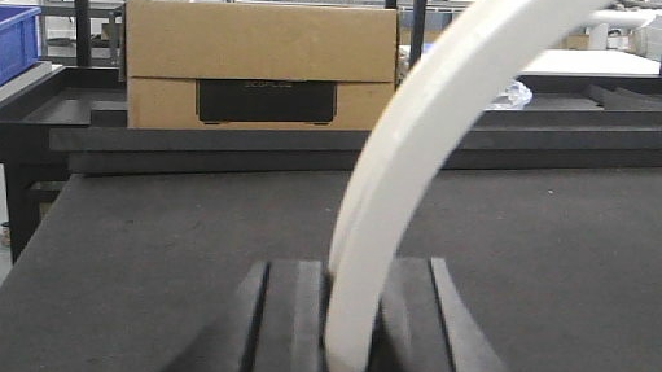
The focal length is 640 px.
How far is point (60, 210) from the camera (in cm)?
92.4
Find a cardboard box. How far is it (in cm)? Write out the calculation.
Location: (237, 66)
Edge pixels: (128, 63), (394, 67)
Size in the image = √((394 - 128)² + (67 - 63)²) = 266 px
Actual size ≈ 44.1 cm
Distance = focal length · actual size / size in the image = 640 · 44.1 / 266 = 106.1 cm
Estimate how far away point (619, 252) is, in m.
0.882
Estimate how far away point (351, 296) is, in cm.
8.4
